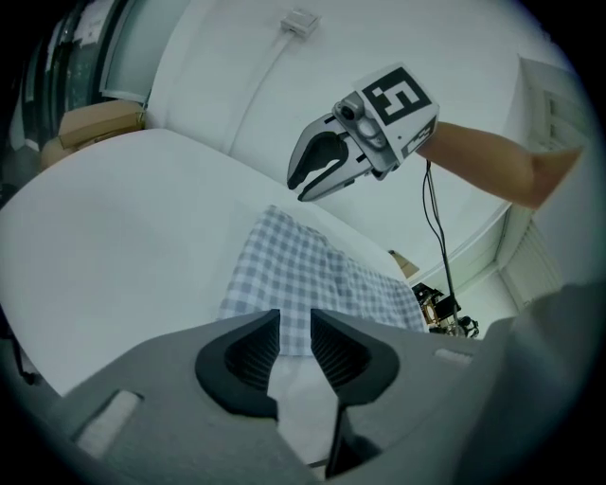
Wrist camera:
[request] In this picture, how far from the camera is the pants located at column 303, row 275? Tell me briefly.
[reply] Roughly 23.4 centimetres from the viewpoint.
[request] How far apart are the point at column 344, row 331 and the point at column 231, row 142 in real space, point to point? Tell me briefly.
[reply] Just about 58.7 centimetres.
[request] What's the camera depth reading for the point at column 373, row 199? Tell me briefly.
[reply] It's about 62.4 centimetres away.
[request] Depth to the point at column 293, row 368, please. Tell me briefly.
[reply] The point at column 293, row 368 sits about 13.6 centimetres away.
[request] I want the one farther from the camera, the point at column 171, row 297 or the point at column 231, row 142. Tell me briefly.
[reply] The point at column 231, row 142, it's more distant.
